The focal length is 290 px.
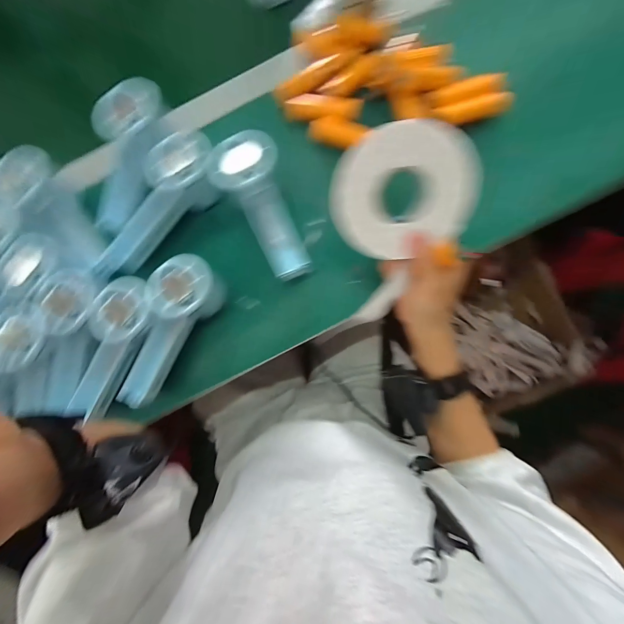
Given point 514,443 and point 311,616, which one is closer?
point 311,616

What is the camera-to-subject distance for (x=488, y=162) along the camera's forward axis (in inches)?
23.27

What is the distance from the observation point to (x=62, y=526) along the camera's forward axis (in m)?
0.220

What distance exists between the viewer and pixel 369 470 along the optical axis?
0.793 ft

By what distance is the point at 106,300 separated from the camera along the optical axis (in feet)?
0.935

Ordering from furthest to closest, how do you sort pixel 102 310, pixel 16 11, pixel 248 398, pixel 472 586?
pixel 16 11, pixel 248 398, pixel 102 310, pixel 472 586

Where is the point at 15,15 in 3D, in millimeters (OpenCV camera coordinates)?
(-699, -698, 674)

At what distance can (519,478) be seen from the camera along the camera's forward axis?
0.279 meters

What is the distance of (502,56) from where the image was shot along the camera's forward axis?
1.683 feet

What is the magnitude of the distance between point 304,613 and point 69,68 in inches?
51.28

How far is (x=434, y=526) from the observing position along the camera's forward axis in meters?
0.196

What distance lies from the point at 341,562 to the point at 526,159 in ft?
2.294

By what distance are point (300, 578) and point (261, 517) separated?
5.0cm

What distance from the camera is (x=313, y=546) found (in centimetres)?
20.1

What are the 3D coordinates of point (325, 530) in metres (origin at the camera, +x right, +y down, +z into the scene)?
(0.010, 0.159, 0.208)

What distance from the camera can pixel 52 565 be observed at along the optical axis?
0.682 ft

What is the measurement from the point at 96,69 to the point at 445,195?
1.219 m

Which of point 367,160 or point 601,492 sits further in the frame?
point 601,492

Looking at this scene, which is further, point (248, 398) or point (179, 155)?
point (248, 398)

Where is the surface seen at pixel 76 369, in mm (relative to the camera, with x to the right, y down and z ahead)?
(-246, 60, 299)

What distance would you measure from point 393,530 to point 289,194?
0.343 metres

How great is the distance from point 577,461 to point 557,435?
9.7 centimetres

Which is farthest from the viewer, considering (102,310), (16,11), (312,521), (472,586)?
(16,11)
